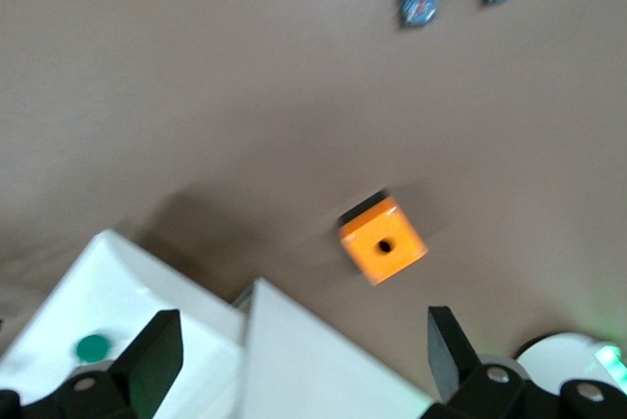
**Question:** Under 23 centimeters from my fingertips to the button? Answer yes or no.
**Answer:** no

